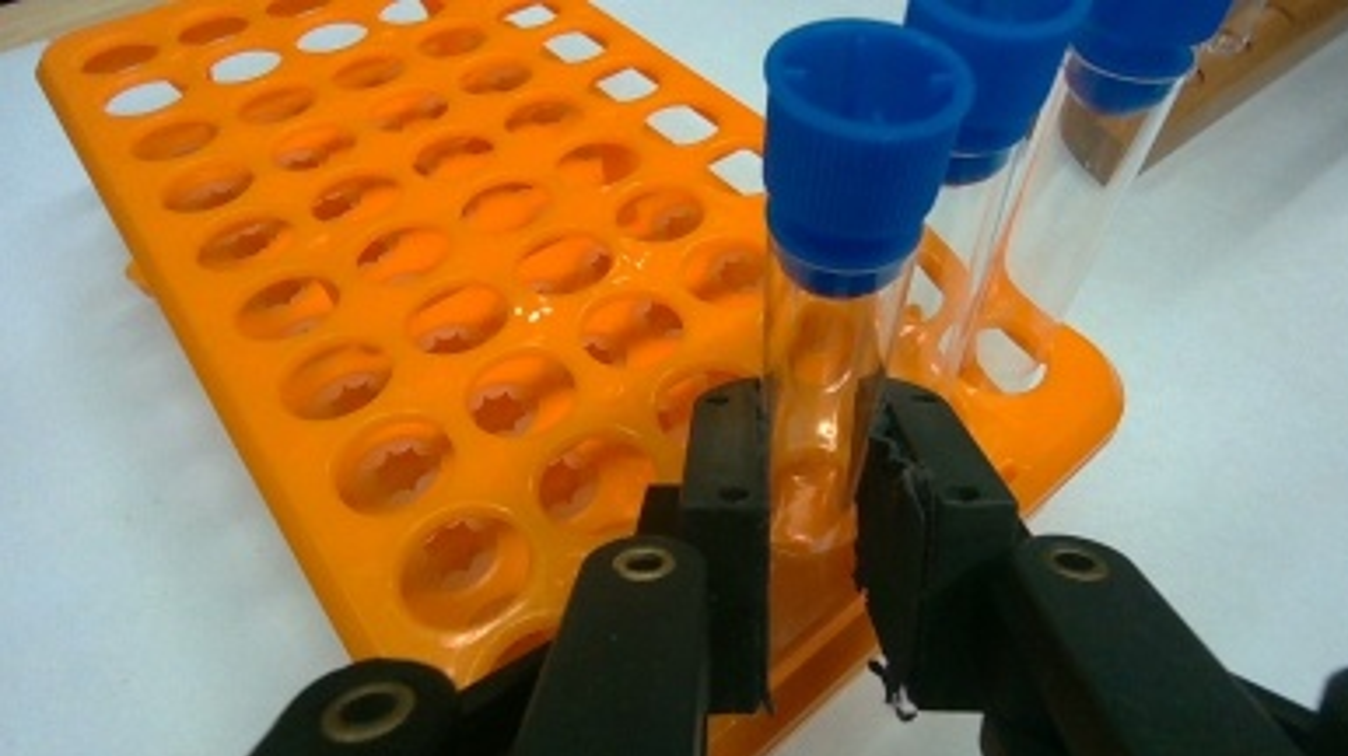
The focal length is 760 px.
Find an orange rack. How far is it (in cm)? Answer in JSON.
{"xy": [428, 187], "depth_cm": 16.0}
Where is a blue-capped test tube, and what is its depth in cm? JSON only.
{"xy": [870, 82], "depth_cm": 5.6}
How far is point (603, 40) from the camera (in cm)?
19.5
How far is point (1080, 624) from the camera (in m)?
0.06
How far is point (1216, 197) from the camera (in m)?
0.23
